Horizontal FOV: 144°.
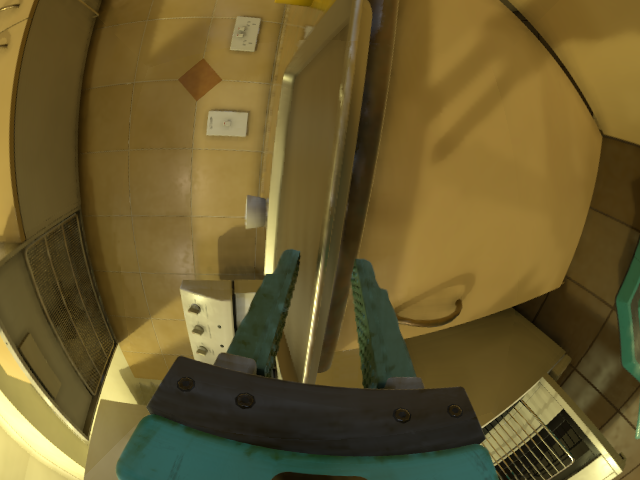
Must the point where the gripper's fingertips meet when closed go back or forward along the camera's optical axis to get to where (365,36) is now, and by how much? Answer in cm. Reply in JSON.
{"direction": "back", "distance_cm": 5.2}

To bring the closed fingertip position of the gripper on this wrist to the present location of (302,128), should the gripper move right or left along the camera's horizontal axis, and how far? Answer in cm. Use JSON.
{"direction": "left", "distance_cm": 2.4}

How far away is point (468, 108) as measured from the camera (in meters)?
0.206

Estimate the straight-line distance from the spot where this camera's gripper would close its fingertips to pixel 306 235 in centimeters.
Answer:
7.8

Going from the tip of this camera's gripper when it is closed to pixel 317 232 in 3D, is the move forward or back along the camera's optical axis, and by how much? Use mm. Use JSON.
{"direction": "forward", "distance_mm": 41}

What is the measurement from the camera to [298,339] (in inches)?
10.55

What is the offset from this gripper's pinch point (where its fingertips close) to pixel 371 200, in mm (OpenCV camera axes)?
(40, -51, 48)

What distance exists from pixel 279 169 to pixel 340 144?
263 mm

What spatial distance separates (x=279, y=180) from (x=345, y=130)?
10.51 inches

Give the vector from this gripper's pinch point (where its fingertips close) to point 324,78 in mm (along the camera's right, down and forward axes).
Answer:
(0, -162, 29)

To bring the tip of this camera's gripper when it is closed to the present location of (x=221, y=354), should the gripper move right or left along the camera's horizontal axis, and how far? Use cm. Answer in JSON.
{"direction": "left", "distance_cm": 3.5}

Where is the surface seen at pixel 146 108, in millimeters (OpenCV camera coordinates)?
(-496, -376, 541)

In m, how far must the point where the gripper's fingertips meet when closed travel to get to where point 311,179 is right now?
0.095

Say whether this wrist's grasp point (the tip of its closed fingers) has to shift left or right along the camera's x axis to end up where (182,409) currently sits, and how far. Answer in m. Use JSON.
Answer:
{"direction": "left", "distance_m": 0.034}

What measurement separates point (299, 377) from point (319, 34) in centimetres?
36.0

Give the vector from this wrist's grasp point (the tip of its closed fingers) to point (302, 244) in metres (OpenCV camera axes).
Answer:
(-0.022, -0.013, 0.086)

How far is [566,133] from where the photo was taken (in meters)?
0.277

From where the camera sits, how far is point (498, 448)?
464 millimetres

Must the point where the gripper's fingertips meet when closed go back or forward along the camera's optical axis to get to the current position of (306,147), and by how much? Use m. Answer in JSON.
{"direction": "forward", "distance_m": 0.080}

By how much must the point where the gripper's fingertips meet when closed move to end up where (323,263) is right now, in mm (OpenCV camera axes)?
(-2, -3, -17)
